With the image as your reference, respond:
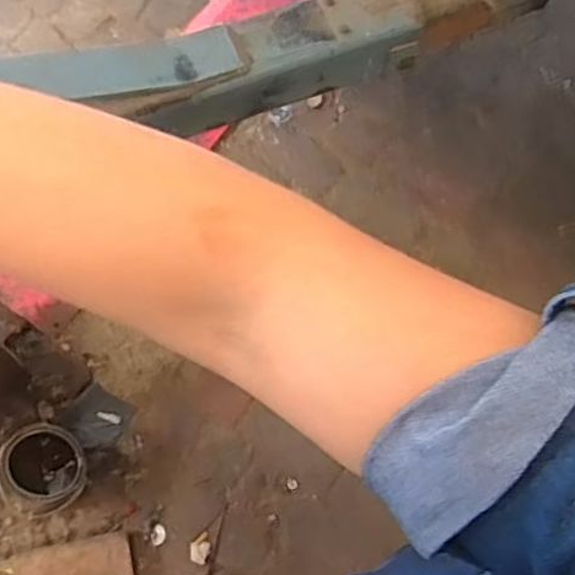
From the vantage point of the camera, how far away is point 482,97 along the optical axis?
1907mm

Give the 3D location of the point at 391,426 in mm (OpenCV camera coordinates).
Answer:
(33, 46, 227)

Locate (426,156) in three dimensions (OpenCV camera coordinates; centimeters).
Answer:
(33.9, -31.3, 180.3)

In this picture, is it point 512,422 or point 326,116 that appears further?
point 326,116

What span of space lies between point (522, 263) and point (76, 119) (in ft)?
5.273

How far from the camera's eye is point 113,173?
243 mm

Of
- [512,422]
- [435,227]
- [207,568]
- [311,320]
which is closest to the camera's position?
[512,422]

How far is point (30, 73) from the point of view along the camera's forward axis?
34.10 inches

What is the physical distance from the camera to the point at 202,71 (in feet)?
3.145

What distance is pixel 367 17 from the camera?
1.020 m

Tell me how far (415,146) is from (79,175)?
164.4 cm

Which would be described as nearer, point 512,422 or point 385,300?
point 512,422

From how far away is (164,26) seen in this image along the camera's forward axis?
1.923 m

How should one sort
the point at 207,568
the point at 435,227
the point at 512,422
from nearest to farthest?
the point at 512,422 < the point at 207,568 < the point at 435,227

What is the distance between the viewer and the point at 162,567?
1403 mm

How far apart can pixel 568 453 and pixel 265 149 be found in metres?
1.663

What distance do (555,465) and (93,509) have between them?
138.5cm

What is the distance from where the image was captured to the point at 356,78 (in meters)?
1.058

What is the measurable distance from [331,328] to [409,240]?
151.9 cm

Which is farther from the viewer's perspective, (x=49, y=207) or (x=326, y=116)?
(x=326, y=116)

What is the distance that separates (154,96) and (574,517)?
85.2 cm

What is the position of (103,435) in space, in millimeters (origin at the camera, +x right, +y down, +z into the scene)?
(-408, 330, 1521)

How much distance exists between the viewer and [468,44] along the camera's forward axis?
1.927 metres
